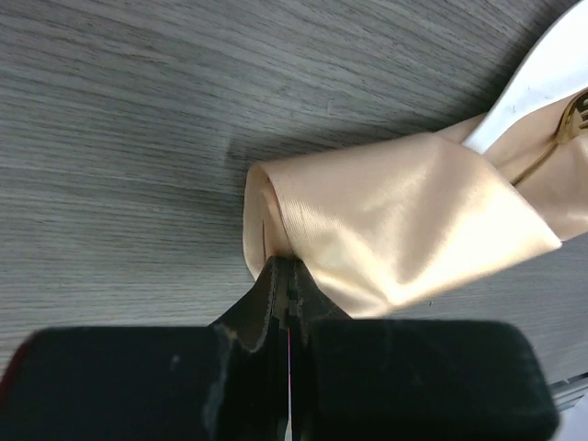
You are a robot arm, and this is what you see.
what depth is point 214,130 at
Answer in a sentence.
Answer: From the viewpoint of this photo, point 214,130 is 4.7 in away.
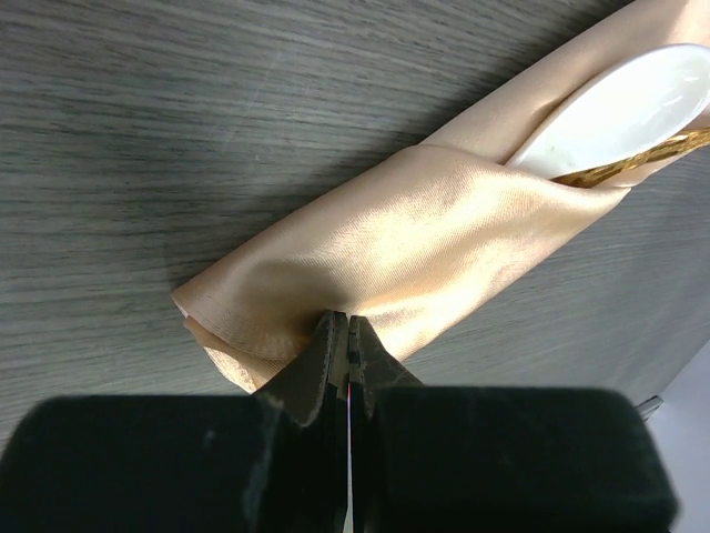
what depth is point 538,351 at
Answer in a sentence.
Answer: From the viewpoint of this photo, point 538,351 is 11.3 in away.
